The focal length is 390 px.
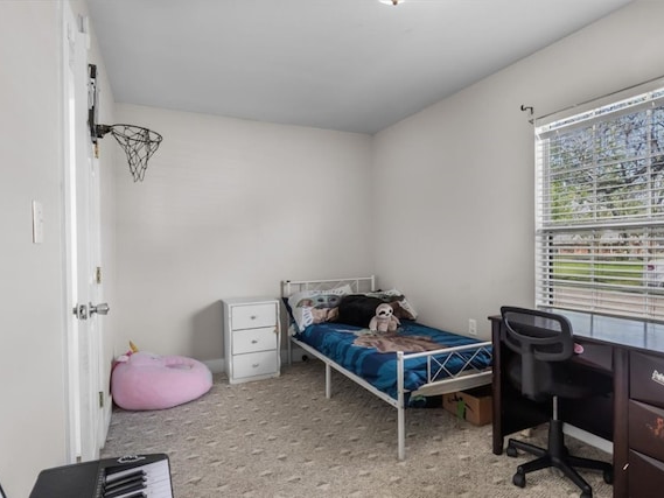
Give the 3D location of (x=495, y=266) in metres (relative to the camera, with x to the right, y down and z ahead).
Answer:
(1.22, 0.13, 2.95)

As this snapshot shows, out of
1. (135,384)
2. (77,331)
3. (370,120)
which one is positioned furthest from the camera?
(370,120)

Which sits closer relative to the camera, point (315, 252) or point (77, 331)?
point (77, 331)

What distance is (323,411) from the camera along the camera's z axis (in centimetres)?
289

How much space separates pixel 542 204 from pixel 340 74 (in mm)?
1713

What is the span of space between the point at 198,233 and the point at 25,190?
2.86m

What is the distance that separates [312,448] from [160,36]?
2.69 metres

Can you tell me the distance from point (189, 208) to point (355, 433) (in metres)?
2.48

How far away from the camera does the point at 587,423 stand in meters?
2.38

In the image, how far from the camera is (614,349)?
5.69 feet

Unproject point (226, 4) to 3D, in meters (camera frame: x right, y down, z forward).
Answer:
(-0.56, -1.31, 2.11)

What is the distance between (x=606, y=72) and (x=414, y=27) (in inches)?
44.5

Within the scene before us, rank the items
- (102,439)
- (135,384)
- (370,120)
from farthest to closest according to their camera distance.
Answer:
1. (370,120)
2. (135,384)
3. (102,439)

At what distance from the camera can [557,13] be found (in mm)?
2199

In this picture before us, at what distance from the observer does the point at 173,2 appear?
210cm

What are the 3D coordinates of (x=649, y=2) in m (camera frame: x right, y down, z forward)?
(1.65, -1.28, 2.06)

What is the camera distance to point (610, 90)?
225cm

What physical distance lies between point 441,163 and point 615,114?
4.64 ft

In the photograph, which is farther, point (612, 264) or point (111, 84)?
point (111, 84)

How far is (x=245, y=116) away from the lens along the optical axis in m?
3.85

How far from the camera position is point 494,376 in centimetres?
232

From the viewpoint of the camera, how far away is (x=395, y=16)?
2232 mm

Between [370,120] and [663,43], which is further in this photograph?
[370,120]
